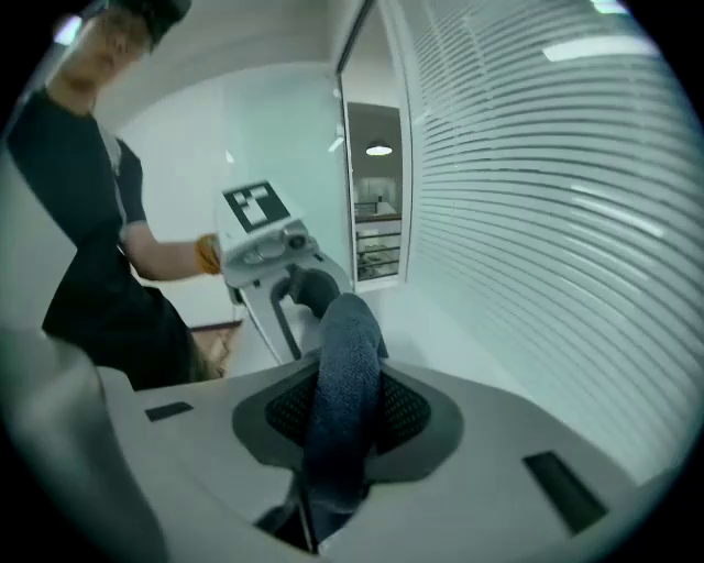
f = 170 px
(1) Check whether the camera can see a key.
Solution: no
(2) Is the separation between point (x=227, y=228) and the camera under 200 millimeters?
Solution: yes
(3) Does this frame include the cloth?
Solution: yes
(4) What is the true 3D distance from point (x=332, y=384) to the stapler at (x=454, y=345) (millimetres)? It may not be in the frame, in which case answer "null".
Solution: null
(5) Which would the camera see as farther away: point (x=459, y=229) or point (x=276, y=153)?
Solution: point (x=276, y=153)
